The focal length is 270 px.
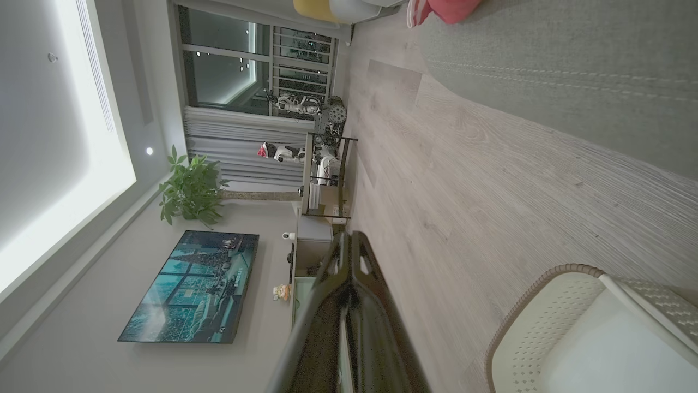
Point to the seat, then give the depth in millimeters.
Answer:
[572, 82], 200 millimeters

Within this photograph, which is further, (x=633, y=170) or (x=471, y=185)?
(x=471, y=185)

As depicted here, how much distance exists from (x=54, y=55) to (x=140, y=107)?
98.6cm

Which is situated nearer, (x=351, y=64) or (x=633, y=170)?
(x=633, y=170)

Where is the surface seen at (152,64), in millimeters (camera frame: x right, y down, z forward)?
(-2284, -1557, 3122)

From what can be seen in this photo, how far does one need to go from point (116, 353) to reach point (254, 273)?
103.5cm

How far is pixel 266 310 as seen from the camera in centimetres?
213.3

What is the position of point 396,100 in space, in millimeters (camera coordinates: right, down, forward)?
(262, -516, 1454)

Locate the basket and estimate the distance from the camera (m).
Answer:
(546, 306), 0.397 m

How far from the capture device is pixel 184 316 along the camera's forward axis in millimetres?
1988

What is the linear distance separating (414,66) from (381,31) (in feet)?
2.513

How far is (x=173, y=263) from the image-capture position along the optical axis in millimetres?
2385

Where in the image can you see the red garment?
[453,8]

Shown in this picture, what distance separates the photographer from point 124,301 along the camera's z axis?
210.4 centimetres

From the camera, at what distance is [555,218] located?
0.515m

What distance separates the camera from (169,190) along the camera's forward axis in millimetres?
3001

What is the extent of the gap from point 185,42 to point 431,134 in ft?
12.070

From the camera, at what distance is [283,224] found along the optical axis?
300.0cm

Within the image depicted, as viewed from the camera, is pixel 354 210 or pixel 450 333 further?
pixel 354 210

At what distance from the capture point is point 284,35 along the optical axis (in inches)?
130.61
